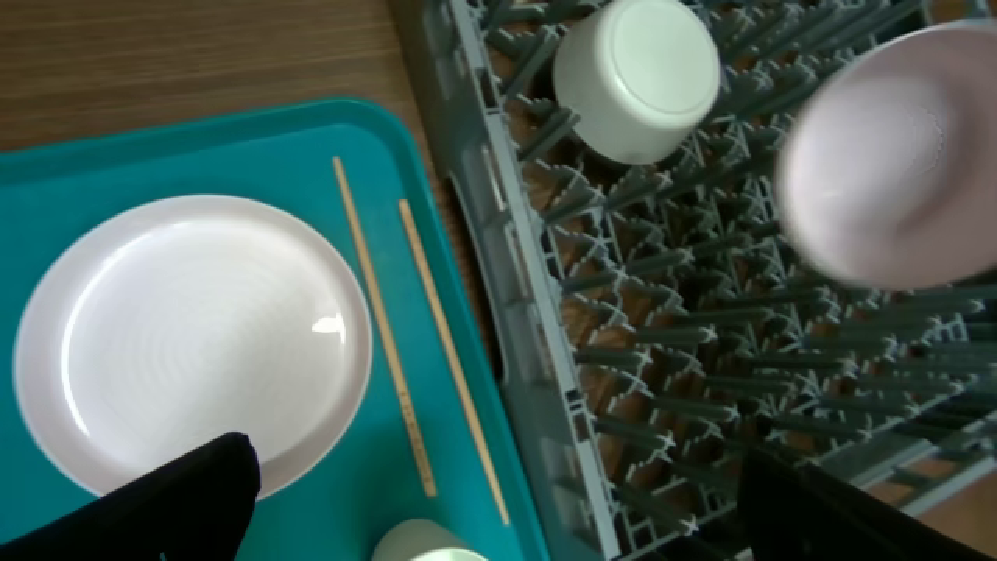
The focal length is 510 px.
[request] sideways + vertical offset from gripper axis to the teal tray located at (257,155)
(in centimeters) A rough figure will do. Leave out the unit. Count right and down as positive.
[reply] -16, 0
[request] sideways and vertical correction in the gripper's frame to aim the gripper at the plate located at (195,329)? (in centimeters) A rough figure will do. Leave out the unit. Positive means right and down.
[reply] -19, 9
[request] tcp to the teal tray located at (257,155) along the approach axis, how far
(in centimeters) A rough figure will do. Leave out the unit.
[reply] 27
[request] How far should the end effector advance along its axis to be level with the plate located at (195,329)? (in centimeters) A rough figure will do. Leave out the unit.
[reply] 19
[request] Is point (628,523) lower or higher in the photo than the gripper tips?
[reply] lower
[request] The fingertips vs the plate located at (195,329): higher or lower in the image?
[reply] lower
